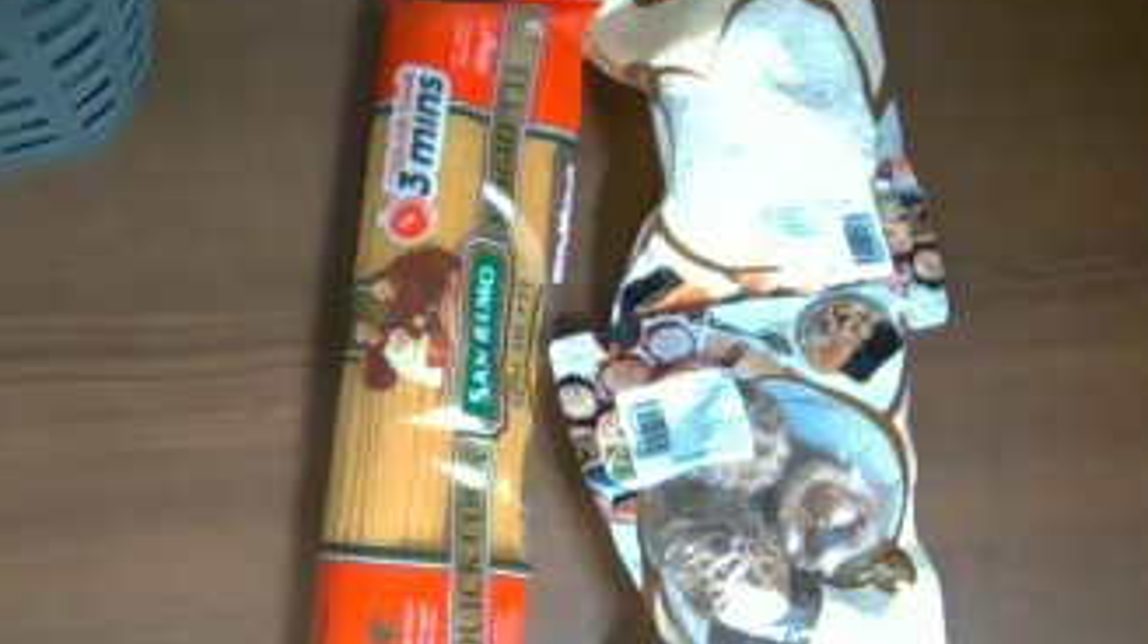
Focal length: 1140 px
**Question:** Is the white label located at (684, 414) more than 10 centimetres wide, edge to edge?
a: Yes
b: No
**Answer:** b: No

**Question:** how far away is the white label located at (684, 414) from the camera in this shot
a: 11 centimetres
b: 22 centimetres
c: 47 centimetres
d: 5 centimetres
**Answer:** c: 47 centimetres

**Question:** Tell me how far into the scene the orange San Remo spaghetti packet located at (425, 572) sits, measured from the camera.
a: 10 centimetres
b: 43 centimetres
c: 16 centimetres
d: 26 centimetres
**Answer:** b: 43 centimetres

